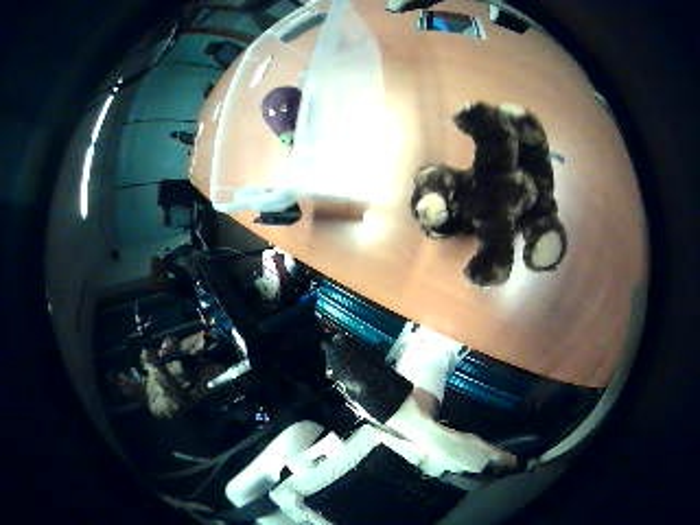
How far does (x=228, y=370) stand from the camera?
22.92 inches

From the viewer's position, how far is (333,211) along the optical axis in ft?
1.039

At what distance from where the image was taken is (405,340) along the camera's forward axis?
0.309 metres

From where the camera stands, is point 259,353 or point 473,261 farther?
point 259,353

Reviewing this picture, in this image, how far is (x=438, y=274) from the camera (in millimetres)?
233

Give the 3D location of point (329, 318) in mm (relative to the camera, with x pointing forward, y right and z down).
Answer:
(438, -51, 166)

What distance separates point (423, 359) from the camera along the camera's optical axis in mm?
243

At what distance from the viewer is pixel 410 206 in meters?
0.238

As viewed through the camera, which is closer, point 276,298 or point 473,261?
point 473,261

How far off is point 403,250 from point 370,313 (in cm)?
18.1

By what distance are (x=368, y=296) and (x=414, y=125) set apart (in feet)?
1.013

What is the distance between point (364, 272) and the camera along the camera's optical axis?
30.5 cm

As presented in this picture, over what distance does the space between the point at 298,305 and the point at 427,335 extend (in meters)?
0.623

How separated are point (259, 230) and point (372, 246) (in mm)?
390

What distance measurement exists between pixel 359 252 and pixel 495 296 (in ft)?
0.778

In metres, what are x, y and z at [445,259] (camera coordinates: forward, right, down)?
(0.223, 0.145, 0.002)

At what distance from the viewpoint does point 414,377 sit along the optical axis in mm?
214

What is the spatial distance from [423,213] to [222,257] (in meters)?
1.348

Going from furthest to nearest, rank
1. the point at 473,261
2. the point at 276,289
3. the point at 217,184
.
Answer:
the point at 276,289, the point at 217,184, the point at 473,261

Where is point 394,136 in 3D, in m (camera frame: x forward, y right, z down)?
(0.224, 0.077, -0.198)

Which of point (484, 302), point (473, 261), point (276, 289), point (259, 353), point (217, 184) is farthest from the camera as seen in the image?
point (276, 289)

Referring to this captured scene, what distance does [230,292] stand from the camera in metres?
0.761

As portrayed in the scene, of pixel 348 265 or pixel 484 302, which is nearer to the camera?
pixel 484 302
